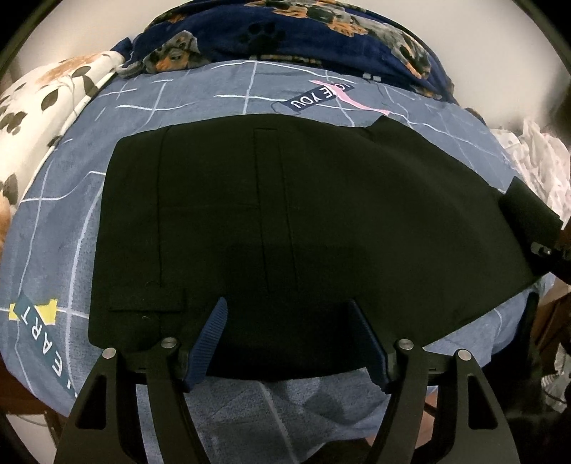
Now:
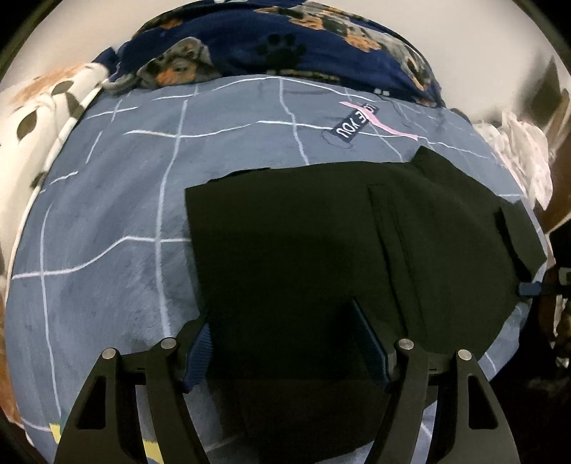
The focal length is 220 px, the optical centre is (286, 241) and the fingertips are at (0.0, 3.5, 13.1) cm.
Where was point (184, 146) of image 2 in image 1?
[155, 116]
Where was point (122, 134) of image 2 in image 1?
[114, 108]
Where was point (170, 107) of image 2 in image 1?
[155, 87]
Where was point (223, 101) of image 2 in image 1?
[197, 81]
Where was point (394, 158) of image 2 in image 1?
[342, 124]
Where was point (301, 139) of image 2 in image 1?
[249, 109]
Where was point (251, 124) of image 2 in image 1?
[208, 98]
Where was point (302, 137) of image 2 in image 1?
[251, 107]
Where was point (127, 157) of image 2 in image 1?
[112, 125]
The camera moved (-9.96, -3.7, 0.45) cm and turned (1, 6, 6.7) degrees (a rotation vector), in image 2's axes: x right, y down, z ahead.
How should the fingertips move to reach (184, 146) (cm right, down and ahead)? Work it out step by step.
Match in image 1: (155, 116)
Lens distortion: too large to triangulate
Depth by eye: about 17.6 cm
Right of the camera: about -9.5 cm
Down from the camera: about -8.8 cm
Offset = (right, down, depth) - fingertips = (-9.5, -8.8, 17.6) - (0.0, 3.5, 13.1) = (-9.5, -12.3, 4.5) cm
Would closing now pinch that exact spot? no
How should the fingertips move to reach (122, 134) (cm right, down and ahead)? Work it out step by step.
Match in image 1: (114, 108)
Lens distortion: too large to triangulate
Depth by eye: about 16.1 cm
Right of the camera: about -17.1 cm
Down from the camera: about -11.1 cm
Offset = (right, down, depth) - fingertips = (-17.1, -11.1, 16.1) - (0.0, 3.5, 13.1) = (-17.1, -14.6, 3.0) cm
Would closing now pinch that exact spot? no
